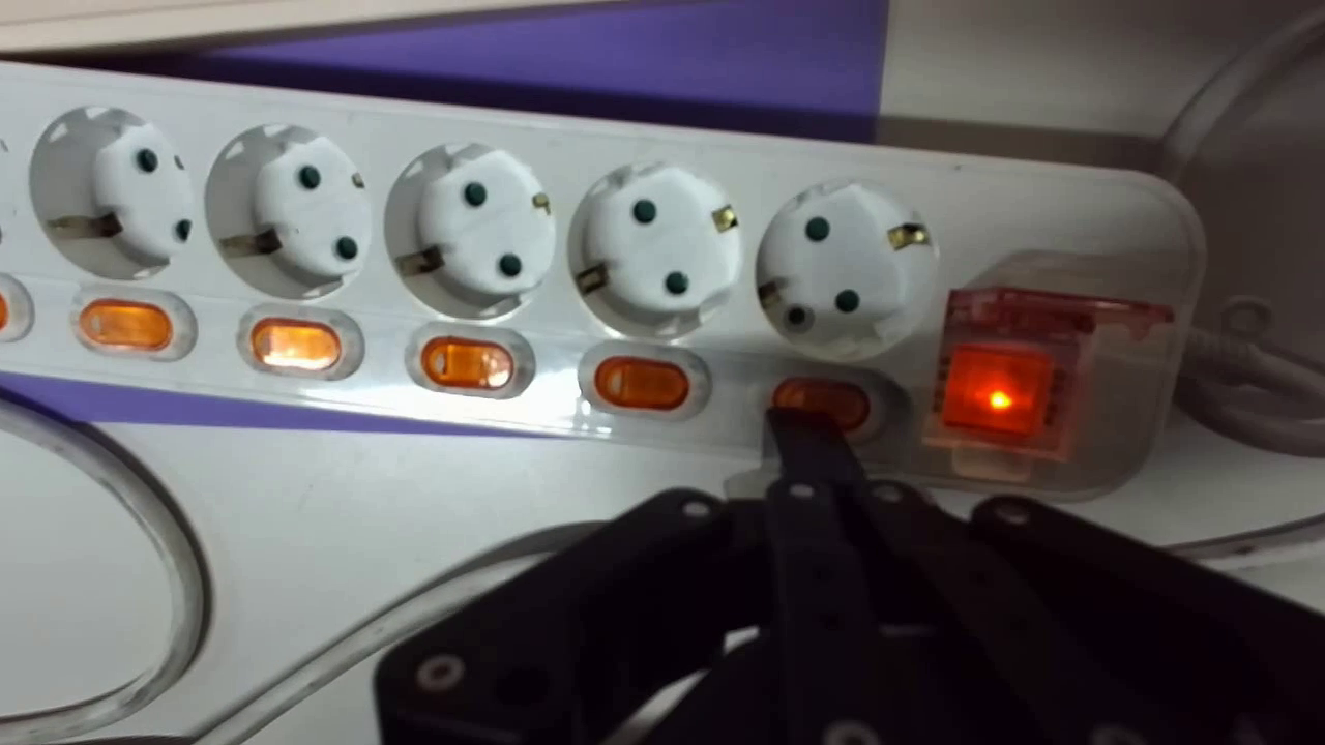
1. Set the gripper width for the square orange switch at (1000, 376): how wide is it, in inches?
Maybe 0.9 inches.
